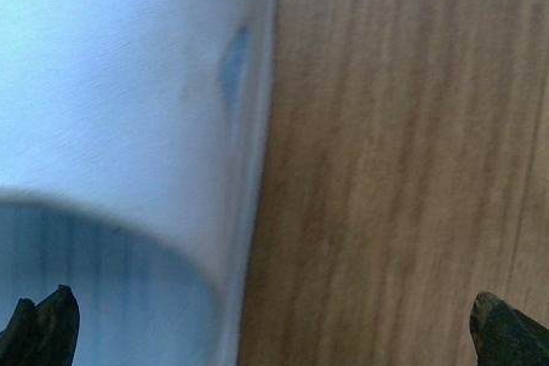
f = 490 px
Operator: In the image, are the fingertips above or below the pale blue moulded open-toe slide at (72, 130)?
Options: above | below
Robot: below
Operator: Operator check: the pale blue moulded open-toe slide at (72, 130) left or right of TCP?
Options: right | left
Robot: left
